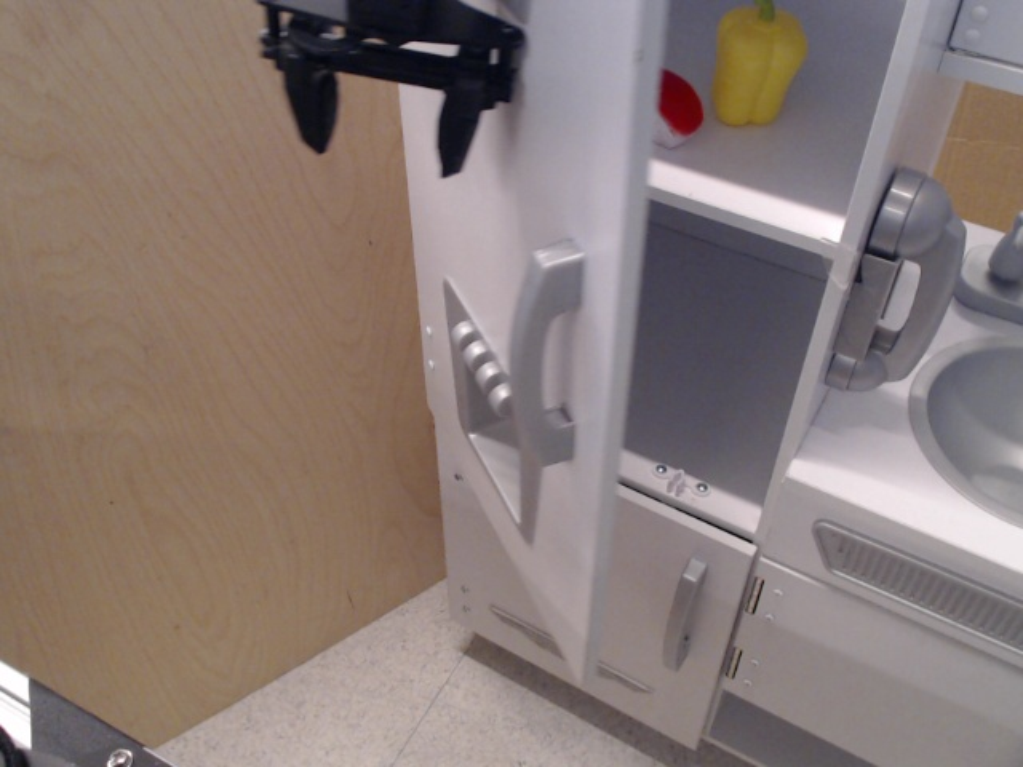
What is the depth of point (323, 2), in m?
0.371
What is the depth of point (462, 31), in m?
0.371
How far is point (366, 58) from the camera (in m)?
0.383
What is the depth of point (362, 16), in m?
0.361
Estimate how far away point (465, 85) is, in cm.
37.7
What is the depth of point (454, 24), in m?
0.372
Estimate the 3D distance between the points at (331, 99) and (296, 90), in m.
0.029
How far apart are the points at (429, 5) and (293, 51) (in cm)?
5.6
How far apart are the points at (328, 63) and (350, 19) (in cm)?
2.9
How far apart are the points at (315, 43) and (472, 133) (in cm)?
7.0
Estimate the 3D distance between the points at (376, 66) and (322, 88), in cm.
2.6
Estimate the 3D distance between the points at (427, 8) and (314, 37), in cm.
4.8
